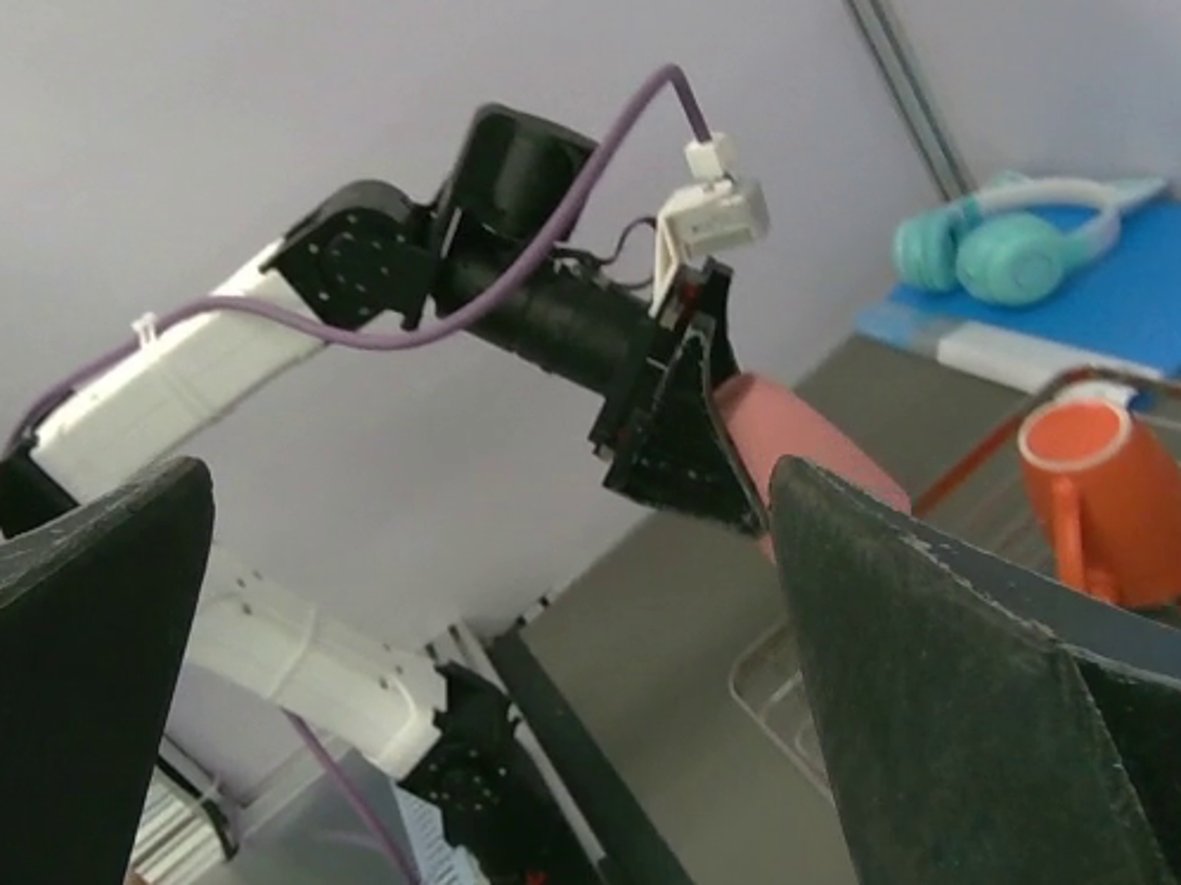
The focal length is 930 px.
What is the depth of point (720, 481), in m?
0.463
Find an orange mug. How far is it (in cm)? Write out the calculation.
Position in the image: (1115, 505)
Opposite edges: (1077, 400), (1154, 604)
Apparent size = sqrt((1154 - 1077)^2 + (604 - 400)^2) = 218 px
True size ≈ 12.1 cm
Depth = focal length * true size / apparent size = 930 * 12.1 / 218 = 51.6 cm
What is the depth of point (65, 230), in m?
0.780
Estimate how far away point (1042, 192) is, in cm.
90.3
